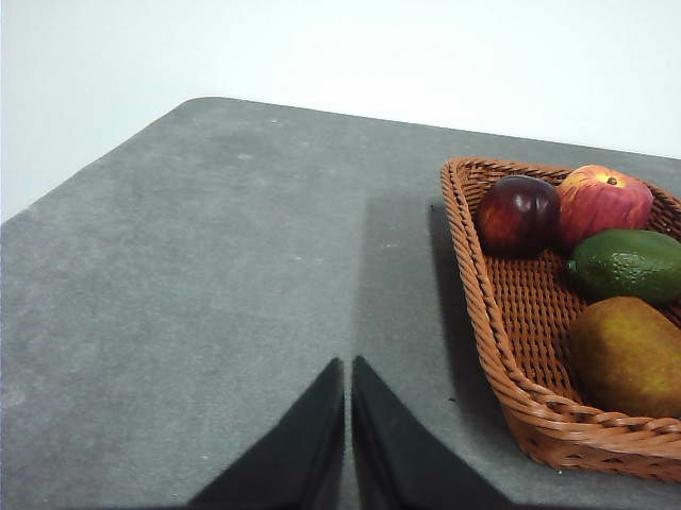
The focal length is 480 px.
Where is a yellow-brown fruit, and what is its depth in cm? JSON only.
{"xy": [627, 356], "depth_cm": 24.3}
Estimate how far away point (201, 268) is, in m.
0.35
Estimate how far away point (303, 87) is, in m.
0.70
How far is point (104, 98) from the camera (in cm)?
71.0
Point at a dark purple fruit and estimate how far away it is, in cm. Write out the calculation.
Position in the image: (517, 213)
Opposite edges: (517, 175), (517, 257)
Size in the image = 257 - 175 = 82 px
True size ≈ 6.3 cm
Depth = focal length × true size / size in the image = 480 × 6.3 / 82 = 36.9 cm
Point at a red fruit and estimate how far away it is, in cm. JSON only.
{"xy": [603, 200], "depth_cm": 35.9}
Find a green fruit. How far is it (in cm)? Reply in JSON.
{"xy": [627, 265], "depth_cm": 31.9}
